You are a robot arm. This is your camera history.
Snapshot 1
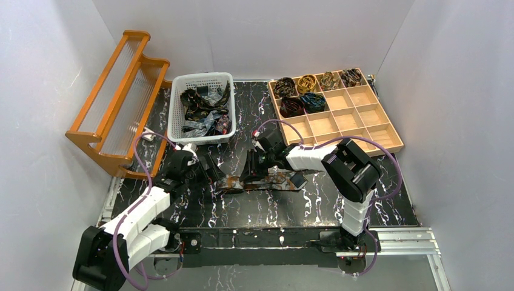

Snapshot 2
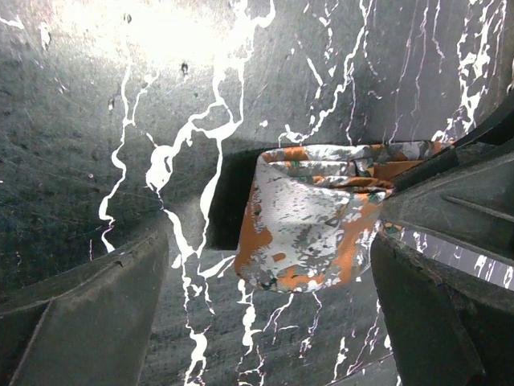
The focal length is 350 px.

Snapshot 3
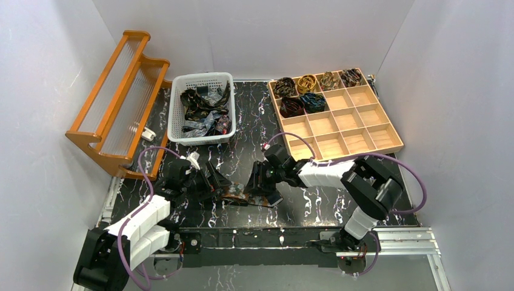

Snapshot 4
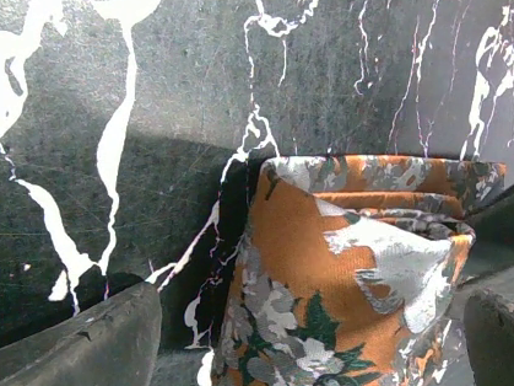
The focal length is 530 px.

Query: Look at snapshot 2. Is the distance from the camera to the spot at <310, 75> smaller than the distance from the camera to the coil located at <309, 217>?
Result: No
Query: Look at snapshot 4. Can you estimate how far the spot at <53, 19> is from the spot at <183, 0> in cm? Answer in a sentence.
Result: Taking depth into account, the spot at <183, 0> and the spot at <53, 19> are 3.2 cm apart.
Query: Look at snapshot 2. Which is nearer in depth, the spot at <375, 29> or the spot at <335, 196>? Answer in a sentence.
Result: Checking the spot at <375, 29> against the spot at <335, 196>, the one with less depth is the spot at <335, 196>.
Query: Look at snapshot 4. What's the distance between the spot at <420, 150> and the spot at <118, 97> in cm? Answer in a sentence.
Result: In the real scene, the spot at <420, 150> and the spot at <118, 97> are separated by 14.9 cm, point to point.
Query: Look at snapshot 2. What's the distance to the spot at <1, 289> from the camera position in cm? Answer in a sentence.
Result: The spot at <1, 289> has a depth from the camera of 13.9 cm.
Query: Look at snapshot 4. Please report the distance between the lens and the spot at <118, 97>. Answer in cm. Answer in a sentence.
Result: The spot at <118, 97> sits 13.0 cm from the camera.
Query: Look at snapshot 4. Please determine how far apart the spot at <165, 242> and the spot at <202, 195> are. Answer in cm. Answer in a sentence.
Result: The spot at <165, 242> and the spot at <202, 195> are 1.7 cm apart.
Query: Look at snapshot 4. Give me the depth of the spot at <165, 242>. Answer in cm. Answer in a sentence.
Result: In camera coordinates, the spot at <165, 242> has a depth of 15.2 cm.
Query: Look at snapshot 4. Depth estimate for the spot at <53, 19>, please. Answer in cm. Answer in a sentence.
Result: The camera's distance to the spot at <53, 19> comes out to 11.6 cm.
